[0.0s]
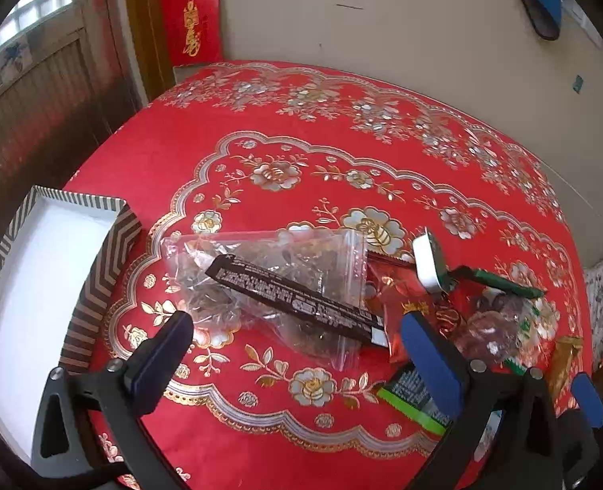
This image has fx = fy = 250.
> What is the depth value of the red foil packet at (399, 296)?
155 millimetres
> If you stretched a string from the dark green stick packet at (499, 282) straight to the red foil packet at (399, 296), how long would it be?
84 millimetres
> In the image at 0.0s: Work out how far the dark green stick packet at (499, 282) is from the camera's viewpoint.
139 millimetres
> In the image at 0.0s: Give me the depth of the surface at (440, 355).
72 millimetres
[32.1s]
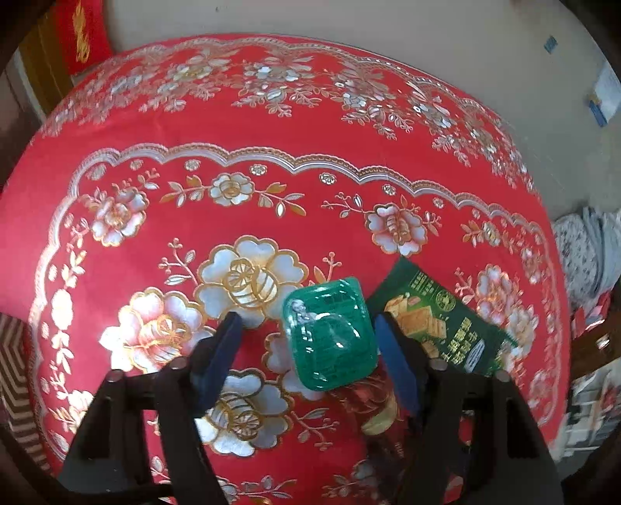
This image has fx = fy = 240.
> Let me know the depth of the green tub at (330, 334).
113 millimetres
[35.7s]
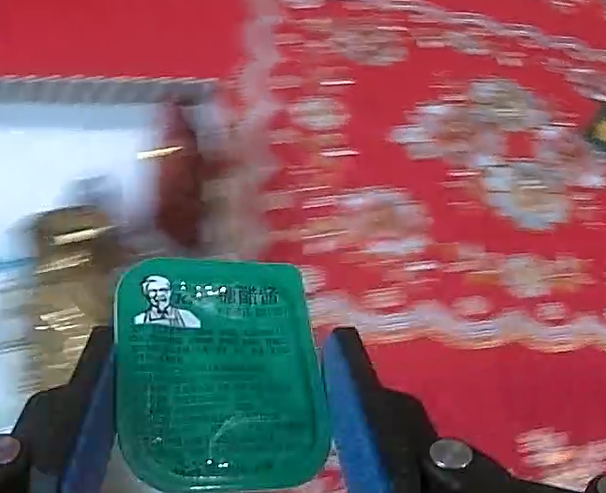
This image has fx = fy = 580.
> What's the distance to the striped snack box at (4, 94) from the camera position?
274 millimetres
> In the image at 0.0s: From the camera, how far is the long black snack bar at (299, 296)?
134 millimetres
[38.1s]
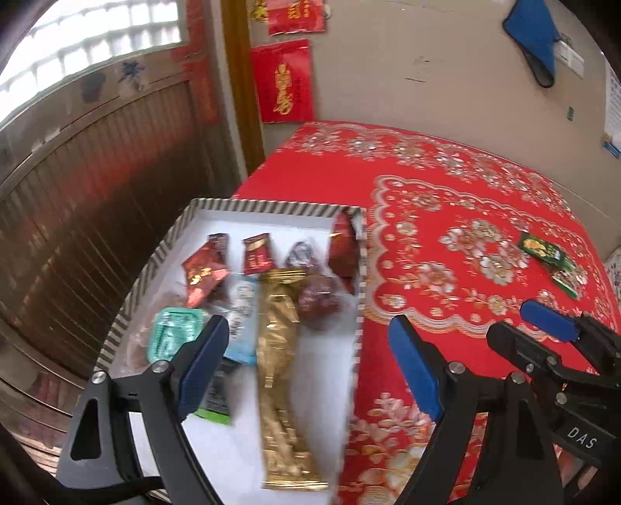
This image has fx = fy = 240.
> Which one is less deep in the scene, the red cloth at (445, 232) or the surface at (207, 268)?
The surface at (207, 268)
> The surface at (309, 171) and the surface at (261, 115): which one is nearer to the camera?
The surface at (309, 171)
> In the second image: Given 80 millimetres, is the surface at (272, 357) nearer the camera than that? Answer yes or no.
No
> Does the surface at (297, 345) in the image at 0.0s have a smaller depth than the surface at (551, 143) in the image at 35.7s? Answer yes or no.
Yes
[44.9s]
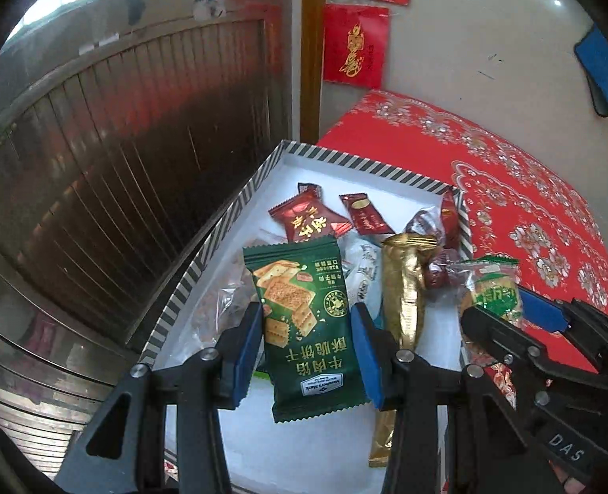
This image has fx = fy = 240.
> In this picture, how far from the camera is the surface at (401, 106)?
480 millimetres
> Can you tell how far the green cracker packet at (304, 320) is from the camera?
115 millimetres
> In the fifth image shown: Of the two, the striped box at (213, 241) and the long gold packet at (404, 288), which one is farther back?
The striped box
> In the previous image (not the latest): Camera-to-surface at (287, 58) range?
496 millimetres
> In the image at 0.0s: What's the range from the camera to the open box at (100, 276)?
140 millimetres
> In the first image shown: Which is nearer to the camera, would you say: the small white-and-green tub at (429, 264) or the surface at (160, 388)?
The surface at (160, 388)
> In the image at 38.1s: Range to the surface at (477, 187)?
375 millimetres
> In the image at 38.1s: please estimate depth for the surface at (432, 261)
255 millimetres
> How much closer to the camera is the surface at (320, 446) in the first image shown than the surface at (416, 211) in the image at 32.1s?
52 millimetres
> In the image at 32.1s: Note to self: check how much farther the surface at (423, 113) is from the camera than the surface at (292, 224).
87 millimetres
